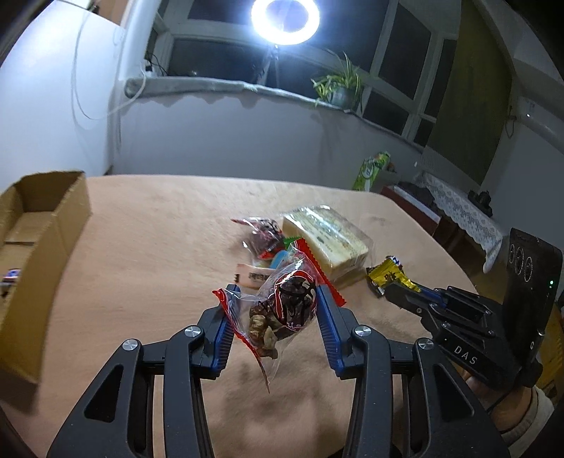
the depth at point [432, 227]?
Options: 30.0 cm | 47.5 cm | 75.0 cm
75.0 cm
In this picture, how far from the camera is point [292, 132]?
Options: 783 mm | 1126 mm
783 mm
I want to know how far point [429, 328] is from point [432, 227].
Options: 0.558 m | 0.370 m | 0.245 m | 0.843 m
0.843 m
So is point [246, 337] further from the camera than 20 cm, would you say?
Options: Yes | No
No
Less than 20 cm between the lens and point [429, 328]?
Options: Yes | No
Yes
